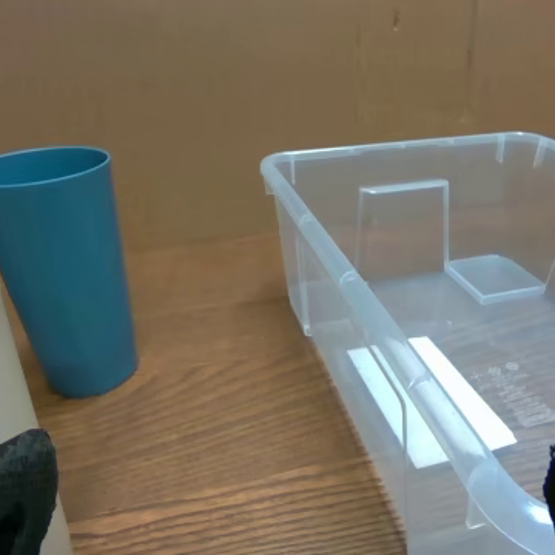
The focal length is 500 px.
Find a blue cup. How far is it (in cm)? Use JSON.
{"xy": [42, 195], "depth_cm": 29.1}
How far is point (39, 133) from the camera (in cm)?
52.3
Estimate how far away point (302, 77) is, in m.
0.565
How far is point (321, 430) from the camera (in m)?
0.334
